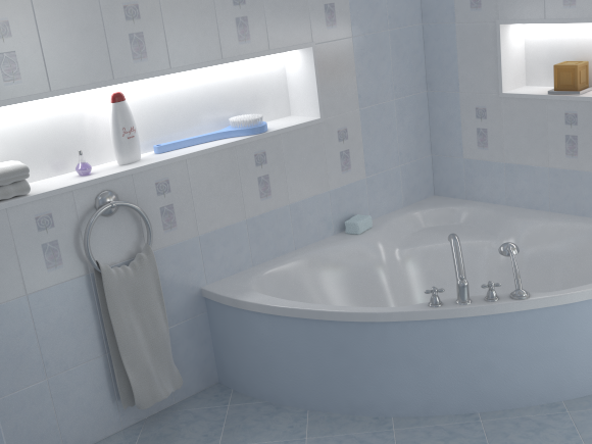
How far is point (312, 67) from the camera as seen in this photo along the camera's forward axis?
411 cm

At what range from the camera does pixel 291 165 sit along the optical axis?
4086 mm

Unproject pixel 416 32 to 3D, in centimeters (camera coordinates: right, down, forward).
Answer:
(60, -94, 453)

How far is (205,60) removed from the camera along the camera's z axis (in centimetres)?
371

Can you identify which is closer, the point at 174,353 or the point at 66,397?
the point at 66,397

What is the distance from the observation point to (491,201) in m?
4.52

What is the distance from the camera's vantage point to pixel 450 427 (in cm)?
333

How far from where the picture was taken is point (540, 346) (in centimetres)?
333

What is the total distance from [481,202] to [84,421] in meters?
2.21

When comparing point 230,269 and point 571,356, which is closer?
point 571,356

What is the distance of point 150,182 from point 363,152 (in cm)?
120

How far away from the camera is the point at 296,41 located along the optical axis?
4014mm

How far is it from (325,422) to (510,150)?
1695 mm

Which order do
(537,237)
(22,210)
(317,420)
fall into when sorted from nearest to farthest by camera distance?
(22,210) → (317,420) → (537,237)

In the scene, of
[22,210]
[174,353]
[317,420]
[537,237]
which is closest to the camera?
[22,210]

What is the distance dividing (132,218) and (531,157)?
1.91m

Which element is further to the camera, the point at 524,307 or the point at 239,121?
the point at 239,121

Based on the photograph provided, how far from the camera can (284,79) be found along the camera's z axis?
4.25 meters

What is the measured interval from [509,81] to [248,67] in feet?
4.10

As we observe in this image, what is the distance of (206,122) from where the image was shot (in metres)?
3.98

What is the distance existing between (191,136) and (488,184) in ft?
5.01

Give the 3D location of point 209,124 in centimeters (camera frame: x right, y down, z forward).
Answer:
(-37, -42, 400)

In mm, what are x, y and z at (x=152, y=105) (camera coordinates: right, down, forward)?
(-578, -469, 3793)
